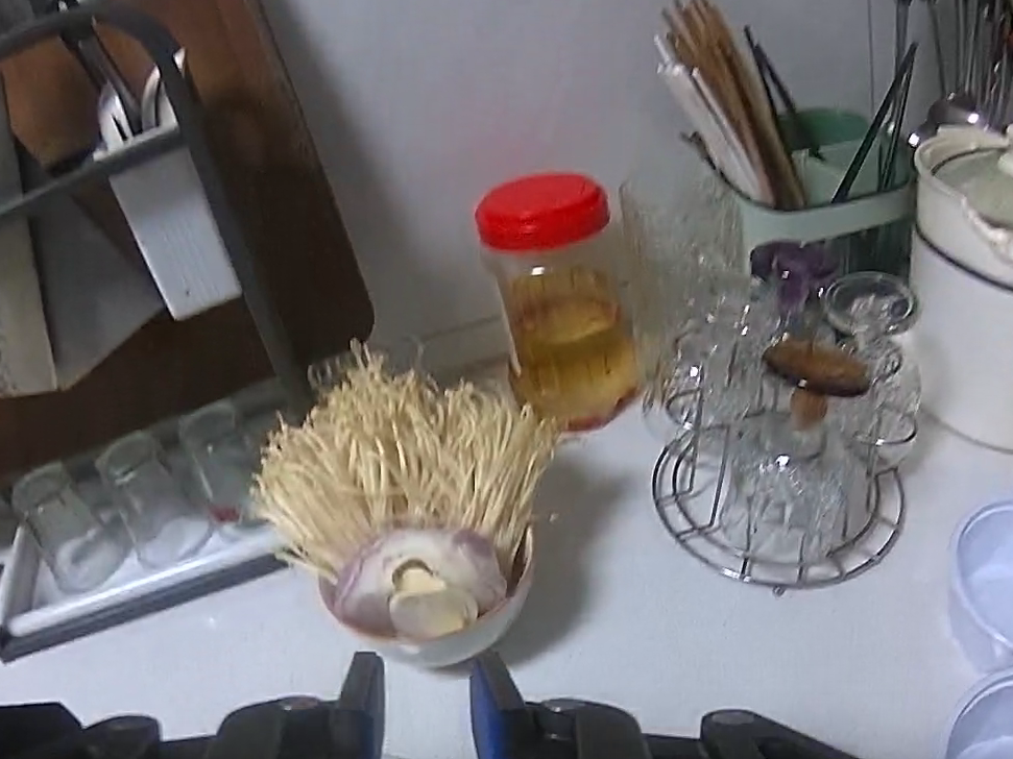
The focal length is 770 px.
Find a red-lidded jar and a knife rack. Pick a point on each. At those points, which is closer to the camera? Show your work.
Red-lidded jar: at (544, 228), depth ≈ 47.1 cm
Knife rack: at (103, 11), depth ≈ 32.2 cm
Compare the depths: 32.2 < 47.1
Closer to the camera: knife rack
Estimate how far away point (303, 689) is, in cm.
43.6
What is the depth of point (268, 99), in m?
0.439
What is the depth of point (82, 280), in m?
0.388
